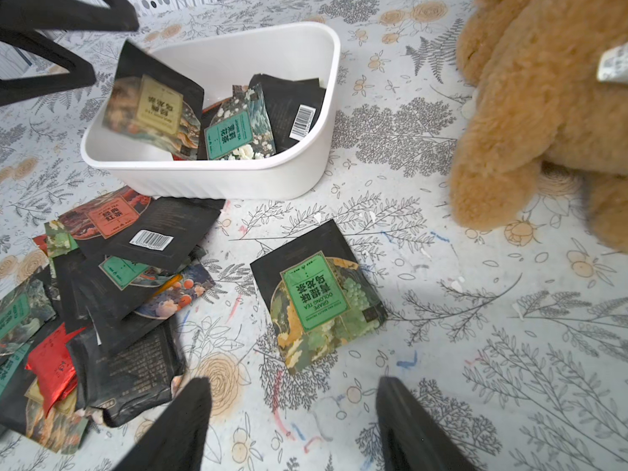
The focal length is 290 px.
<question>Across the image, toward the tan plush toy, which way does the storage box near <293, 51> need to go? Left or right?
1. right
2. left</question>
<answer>1</answer>
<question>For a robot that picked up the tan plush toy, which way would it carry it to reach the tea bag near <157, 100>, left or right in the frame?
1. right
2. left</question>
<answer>2</answer>
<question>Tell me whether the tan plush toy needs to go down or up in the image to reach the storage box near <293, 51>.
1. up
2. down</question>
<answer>1</answer>
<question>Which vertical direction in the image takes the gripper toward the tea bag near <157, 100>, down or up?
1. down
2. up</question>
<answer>2</answer>
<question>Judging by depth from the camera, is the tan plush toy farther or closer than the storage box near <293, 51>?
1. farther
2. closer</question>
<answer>2</answer>
